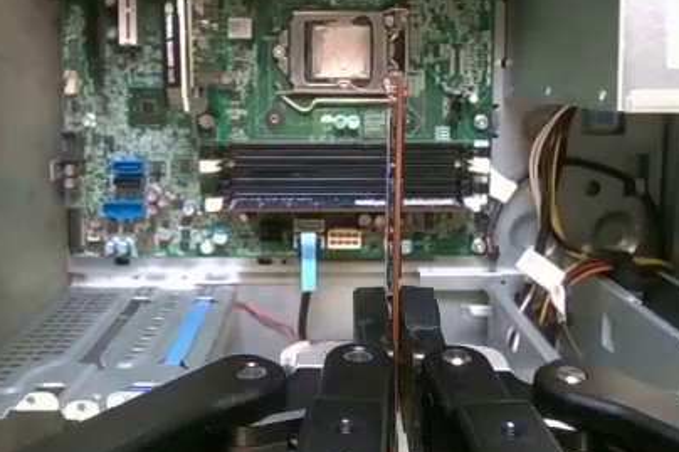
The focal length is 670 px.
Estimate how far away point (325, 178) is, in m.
0.377
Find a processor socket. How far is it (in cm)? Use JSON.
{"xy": [333, 52], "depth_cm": 37.4}
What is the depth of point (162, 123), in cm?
37.8
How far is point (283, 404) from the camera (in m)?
0.109
